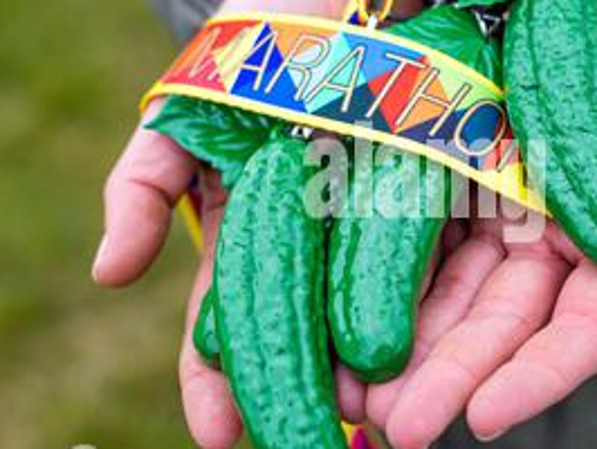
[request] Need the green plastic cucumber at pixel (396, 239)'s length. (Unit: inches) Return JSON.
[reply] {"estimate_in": 3.5}
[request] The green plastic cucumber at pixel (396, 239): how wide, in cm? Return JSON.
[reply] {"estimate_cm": 2.3}
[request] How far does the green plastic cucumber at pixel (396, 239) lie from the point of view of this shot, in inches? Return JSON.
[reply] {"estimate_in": 16.8}
